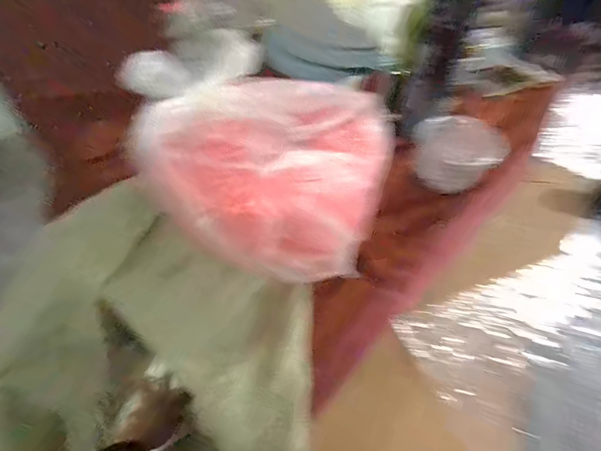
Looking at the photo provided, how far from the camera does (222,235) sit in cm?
35.5

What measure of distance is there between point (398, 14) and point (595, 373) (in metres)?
0.67

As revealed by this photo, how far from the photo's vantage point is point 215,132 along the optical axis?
1.055ft

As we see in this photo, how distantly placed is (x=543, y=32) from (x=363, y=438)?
7.317 ft

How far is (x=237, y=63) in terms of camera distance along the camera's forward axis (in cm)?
40.0

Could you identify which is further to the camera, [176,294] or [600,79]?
[600,79]

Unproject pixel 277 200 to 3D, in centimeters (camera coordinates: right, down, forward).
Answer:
(-2.4, -2.6, 33.8)

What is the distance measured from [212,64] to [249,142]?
0.12m

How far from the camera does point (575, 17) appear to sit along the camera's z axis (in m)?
1.59

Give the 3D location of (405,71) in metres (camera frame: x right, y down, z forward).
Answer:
(0.184, -0.269, 0.570)

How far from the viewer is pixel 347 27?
673 mm

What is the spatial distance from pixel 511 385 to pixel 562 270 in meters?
0.21

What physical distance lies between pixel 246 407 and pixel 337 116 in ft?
1.09

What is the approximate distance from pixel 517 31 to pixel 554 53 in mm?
223

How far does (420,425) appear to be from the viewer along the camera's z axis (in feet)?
1.08

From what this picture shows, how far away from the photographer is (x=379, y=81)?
1.898 feet

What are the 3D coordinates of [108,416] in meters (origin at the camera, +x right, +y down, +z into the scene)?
(-0.361, 0.359, 0.613)

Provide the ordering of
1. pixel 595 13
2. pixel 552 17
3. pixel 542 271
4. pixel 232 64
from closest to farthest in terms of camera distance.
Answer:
1. pixel 232 64
2. pixel 542 271
3. pixel 595 13
4. pixel 552 17

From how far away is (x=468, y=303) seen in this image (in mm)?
431

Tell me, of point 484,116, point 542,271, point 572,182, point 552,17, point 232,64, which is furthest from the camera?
point 552,17

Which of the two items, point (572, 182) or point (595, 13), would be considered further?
point (595, 13)

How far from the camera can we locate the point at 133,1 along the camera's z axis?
0.66m

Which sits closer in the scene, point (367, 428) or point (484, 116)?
point (367, 428)
